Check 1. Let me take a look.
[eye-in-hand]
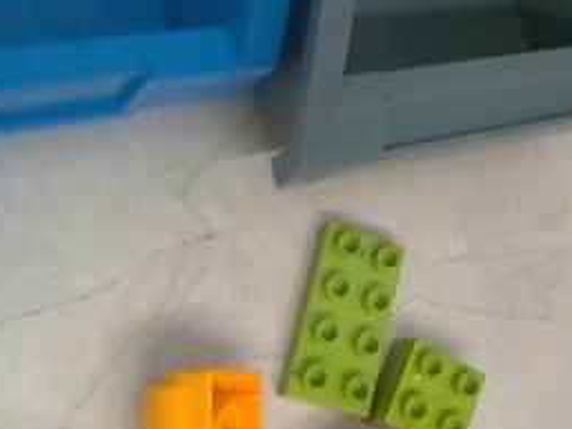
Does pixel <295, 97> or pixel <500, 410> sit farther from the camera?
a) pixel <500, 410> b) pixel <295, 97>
a)
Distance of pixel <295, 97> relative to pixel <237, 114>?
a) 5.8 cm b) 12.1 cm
a)
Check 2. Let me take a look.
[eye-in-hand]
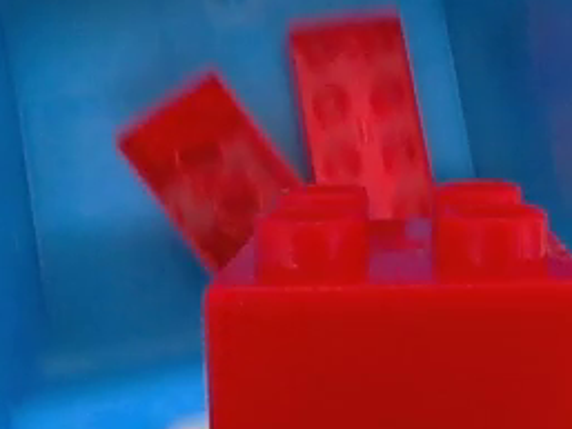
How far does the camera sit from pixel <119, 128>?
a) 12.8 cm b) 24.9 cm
b)
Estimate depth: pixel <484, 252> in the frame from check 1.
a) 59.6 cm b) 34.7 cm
b)
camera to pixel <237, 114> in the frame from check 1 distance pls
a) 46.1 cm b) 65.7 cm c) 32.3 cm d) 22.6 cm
c)
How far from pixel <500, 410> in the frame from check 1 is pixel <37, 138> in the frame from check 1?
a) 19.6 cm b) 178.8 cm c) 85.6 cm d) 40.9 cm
a)
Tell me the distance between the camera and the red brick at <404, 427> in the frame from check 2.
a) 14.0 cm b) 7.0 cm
b)
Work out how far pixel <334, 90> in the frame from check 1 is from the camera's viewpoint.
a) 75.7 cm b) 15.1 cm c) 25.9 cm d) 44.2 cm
c)
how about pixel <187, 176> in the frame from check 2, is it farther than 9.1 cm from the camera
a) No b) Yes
b)
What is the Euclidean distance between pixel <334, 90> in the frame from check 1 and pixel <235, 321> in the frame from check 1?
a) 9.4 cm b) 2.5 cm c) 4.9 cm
a)
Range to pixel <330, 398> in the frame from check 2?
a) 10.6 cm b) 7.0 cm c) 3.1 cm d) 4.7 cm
b)
